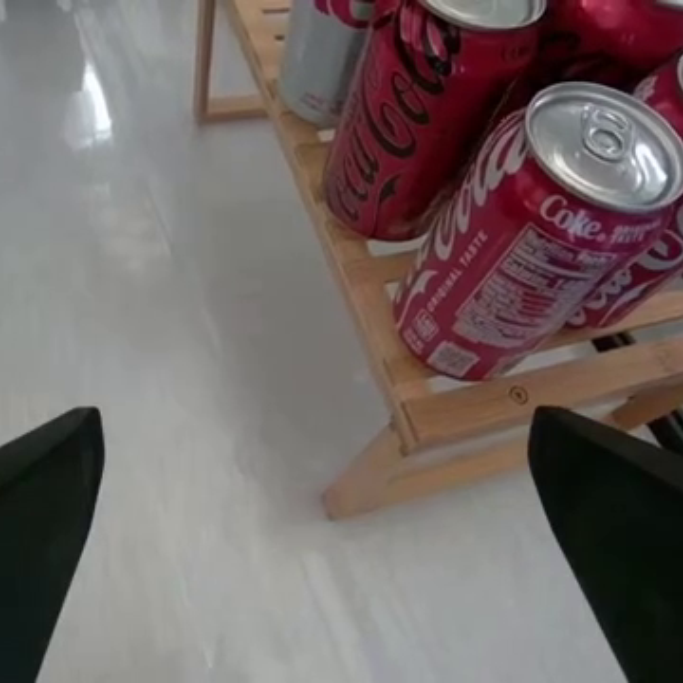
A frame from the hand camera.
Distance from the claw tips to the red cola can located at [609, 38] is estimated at 24cm.
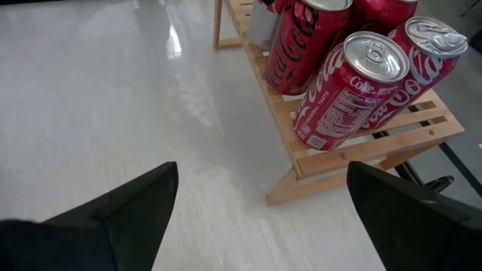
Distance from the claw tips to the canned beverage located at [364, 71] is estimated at 13cm.
